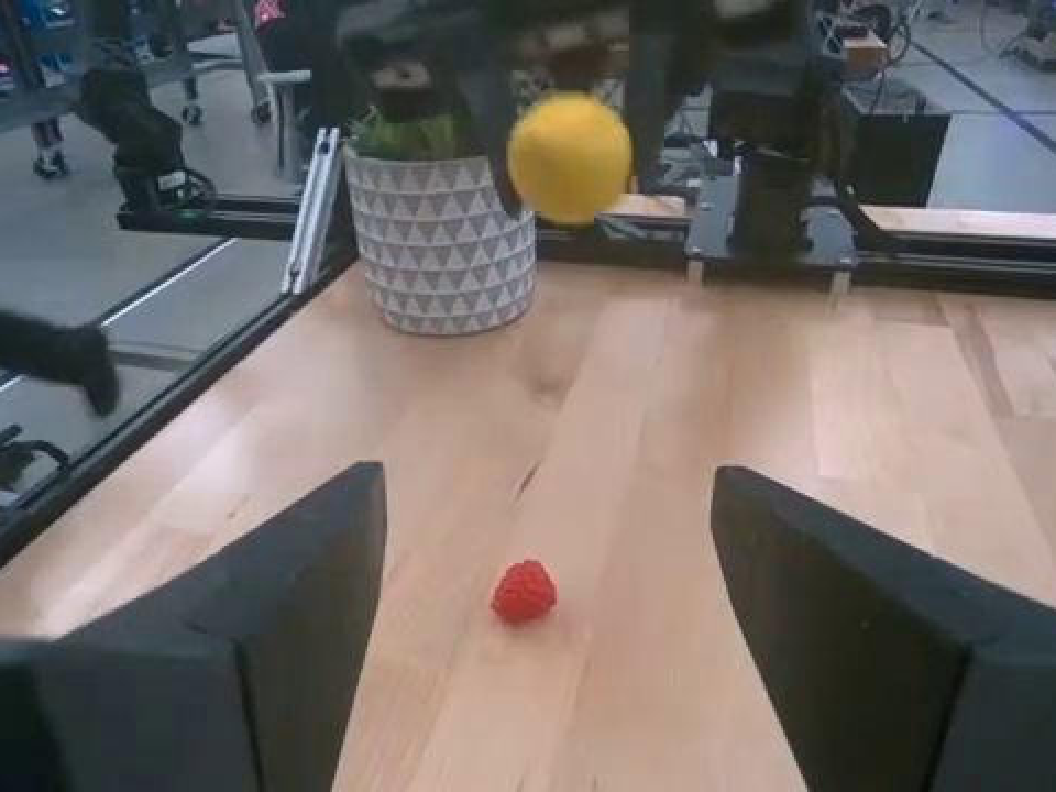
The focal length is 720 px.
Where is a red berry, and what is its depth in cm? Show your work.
Pixel: (524, 595)
Endpoints: (501, 617), (547, 570)
Size in the image = sqrt((547 - 501)**2 + (617 - 570)**2) = 66 px
Actual size ~ 2.7 cm
Distance = focal length * actual size / size in the image = 720 * 2.7 / 66 = 29.5 cm
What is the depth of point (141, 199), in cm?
72.1
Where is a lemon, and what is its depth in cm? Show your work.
Pixel: (568, 141)
Endpoints: (526, 113), (615, 202)
Size in the image = sqrt((615 - 526)**2 + (202 - 113)**2) = 126 px
Actual size ~ 4.2 cm
Distance = focal length * actual size / size in the image = 720 * 4.2 / 126 = 24.0 cm
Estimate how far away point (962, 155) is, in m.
3.494
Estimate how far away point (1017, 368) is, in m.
0.441
